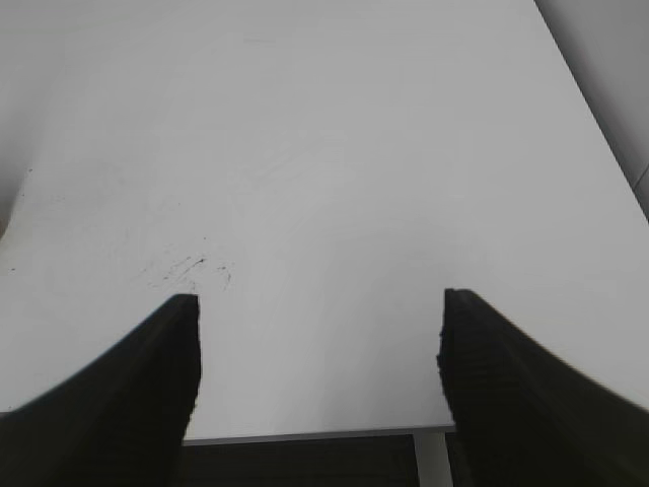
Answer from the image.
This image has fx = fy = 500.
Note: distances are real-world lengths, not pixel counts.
Next, the distance between the spot at 369,75 and the spot at 171,439. -> 47.4 cm
Range to the spot at 486,376? -> 9.3 cm
What depth would a depth sensor at the camera report for the spot at 171,439? -> 10.1 cm
Going by depth from the camera, is the spot at 457,188 the nearer one relative to the spot at 354,15? -> Yes
distance camera the spot at 60,253 -> 42.1 cm
Is the spot at 369,75 or is the spot at 436,398 the farther one from the camera? -> The spot at 369,75
Distance of the spot at 354,15 relative to the spot at 436,398? -> 44.5 cm
